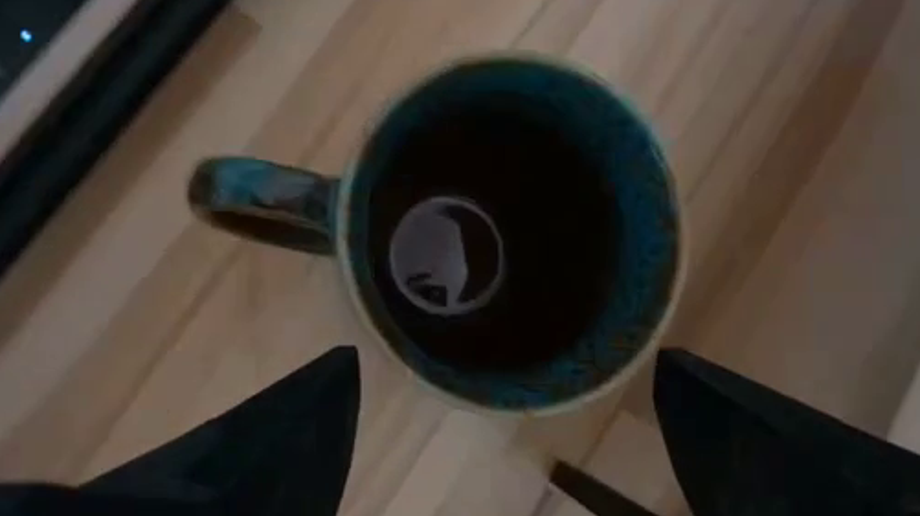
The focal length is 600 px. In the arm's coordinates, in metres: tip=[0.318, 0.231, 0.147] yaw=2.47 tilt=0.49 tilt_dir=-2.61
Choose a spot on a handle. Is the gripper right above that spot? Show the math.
Handle: pixel (263, 199)
Spot straight below the gripper: (458, 363)
Gap right in the picture ≈ -0.054 m
Gap up in the picture ≈ 0.042 m
Picture right, in the arm's axes = (cos(yaw), sin(yaw)) = (cos(2.47), sin(2.47)) = (-0.783, 0.622)
Picture up, in the arm's axes = (-sin(yaw), cos(yaw)) = (-0.622, -0.783)
Move = gap right × picture right + gap up × picture up = -0.054 × (-0.783, 0.622) + 0.042 × (-0.622, -0.783) = (0.016, -0.066) m
Goal = tip + move = (0.318, 0.231) + (0.016, -0.066) = (0.334, 0.165) m
Length of the move = √(0.016² + (-0.066)²) = 0.068 m
Lined up (within 0.02 m)? 0.068 ≥ 0.02, so no
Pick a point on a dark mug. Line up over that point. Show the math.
Dark mug: pixel (494, 223)
Spot straight below the gripper: (458, 363)
Gap right in the picture ≈ 0.031 m
Gap up in the picture ≈ 0.058 m
Picture right, in the arm's axes = (cos(yaw), sin(yaw)) = (cos(2.47), sin(2.47)) = (-0.783, 0.622)
Picture up, in the arm's axes = (-sin(yaw), cos(yaw)) = (-0.622, -0.783)
Move = gap right × picture right + gap up × picture up = 0.031 × (-0.783, 0.622) + 0.058 × (-0.622, -0.783) = (-0.060, -0.026) m
Goal = tip + move = (0.318, 0.231) + (-0.060, -0.026) = (0.258, 0.205) m
Length of the move = √((-0.060)² + (-0.026)²) = 0.065 m
Lined up before the move (within 0.02 m)? 0.065 ≥ 0.02, so no
